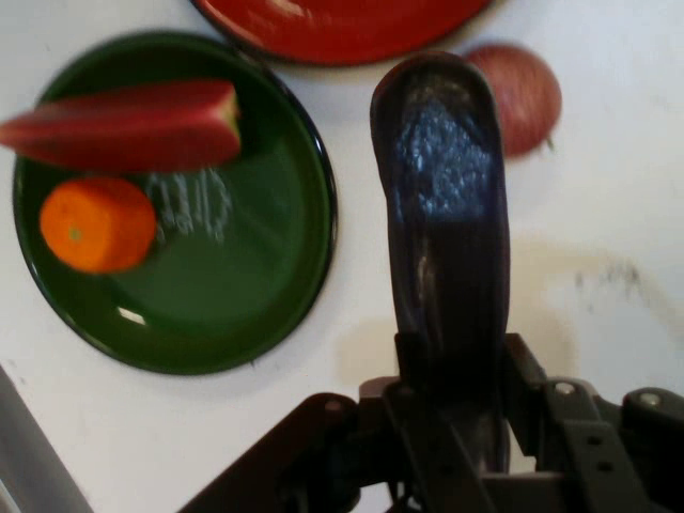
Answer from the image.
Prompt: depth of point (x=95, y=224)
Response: about 0.404 m

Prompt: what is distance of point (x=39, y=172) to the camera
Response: about 0.435 m

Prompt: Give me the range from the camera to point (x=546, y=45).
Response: about 0.371 m

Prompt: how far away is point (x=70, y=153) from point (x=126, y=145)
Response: about 0.041 m

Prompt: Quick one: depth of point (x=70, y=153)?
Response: about 0.388 m

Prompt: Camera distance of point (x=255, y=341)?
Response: about 0.422 m

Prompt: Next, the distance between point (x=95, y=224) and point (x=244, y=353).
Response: about 0.123 m

